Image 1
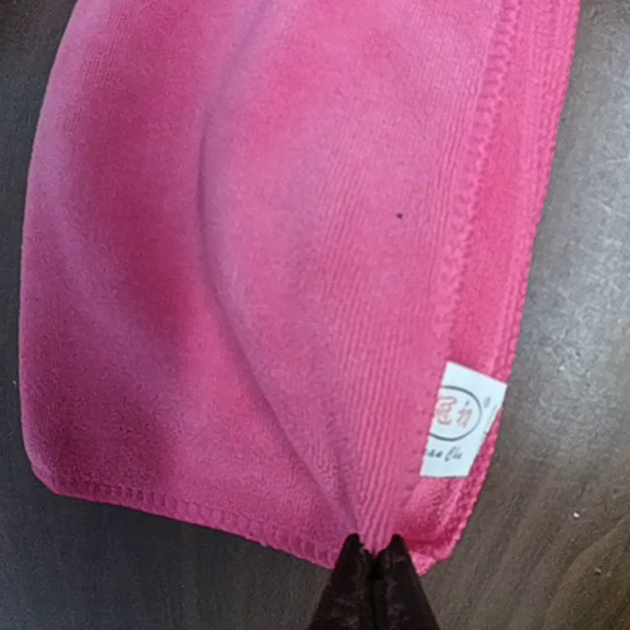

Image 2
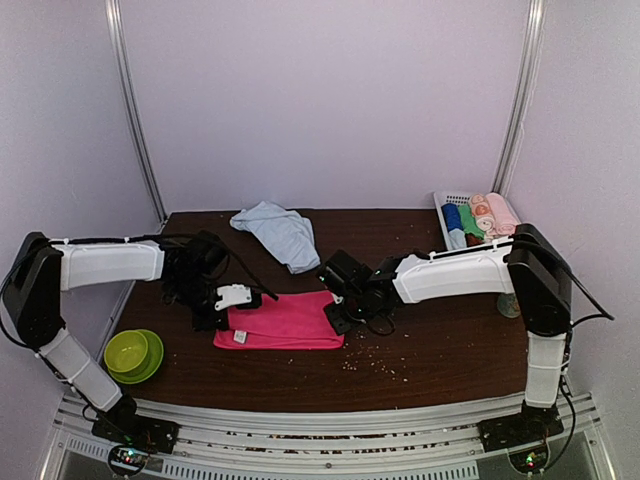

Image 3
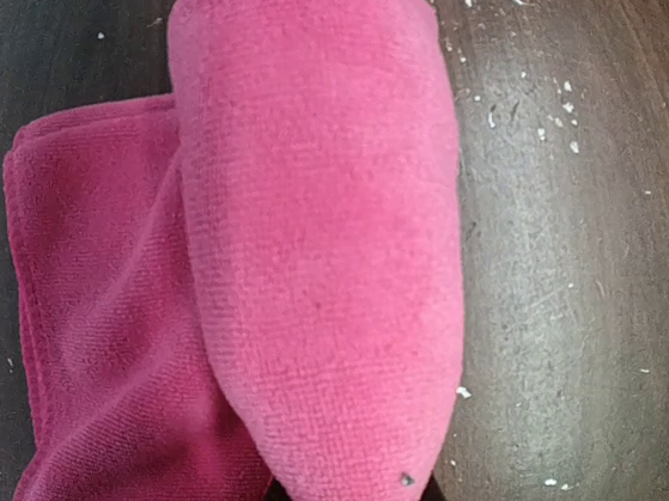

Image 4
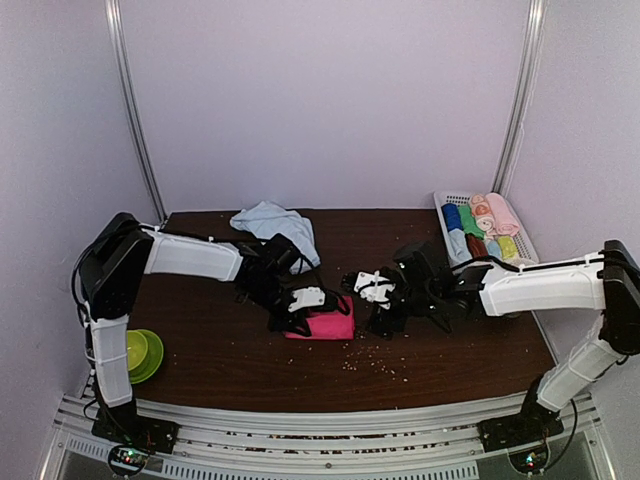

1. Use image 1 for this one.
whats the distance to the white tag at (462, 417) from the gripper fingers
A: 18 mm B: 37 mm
B
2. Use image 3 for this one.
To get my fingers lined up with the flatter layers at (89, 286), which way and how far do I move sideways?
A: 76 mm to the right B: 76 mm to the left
B
